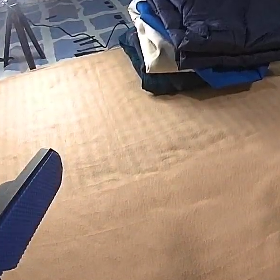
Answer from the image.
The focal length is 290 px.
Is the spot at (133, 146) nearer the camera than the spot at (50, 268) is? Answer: No
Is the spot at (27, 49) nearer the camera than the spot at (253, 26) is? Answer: No
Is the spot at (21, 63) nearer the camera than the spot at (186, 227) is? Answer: No
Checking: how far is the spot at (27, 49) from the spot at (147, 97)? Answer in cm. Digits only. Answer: 33.8
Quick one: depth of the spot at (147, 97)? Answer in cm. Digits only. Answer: 56.2
